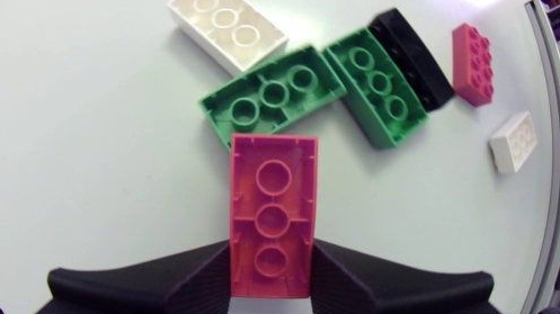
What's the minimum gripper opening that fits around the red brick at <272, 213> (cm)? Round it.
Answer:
3
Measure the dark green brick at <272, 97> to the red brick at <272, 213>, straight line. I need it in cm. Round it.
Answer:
6
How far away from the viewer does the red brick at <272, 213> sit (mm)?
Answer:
96
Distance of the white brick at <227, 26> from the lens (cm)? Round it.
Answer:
11
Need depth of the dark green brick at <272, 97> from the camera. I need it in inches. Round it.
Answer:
5
